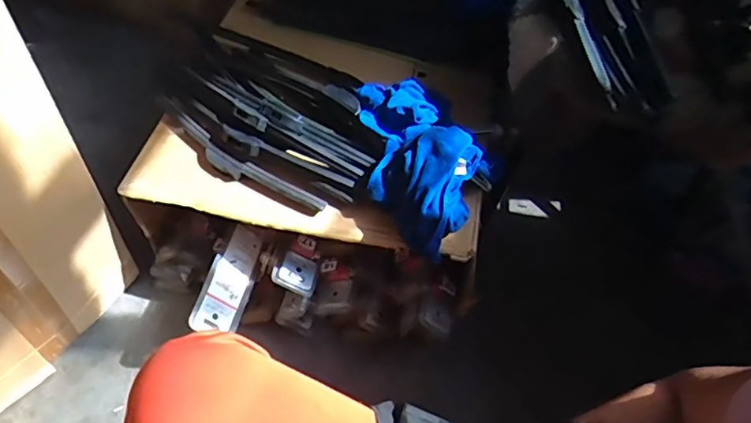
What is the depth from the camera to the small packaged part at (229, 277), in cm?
82.0
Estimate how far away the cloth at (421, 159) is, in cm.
77.6
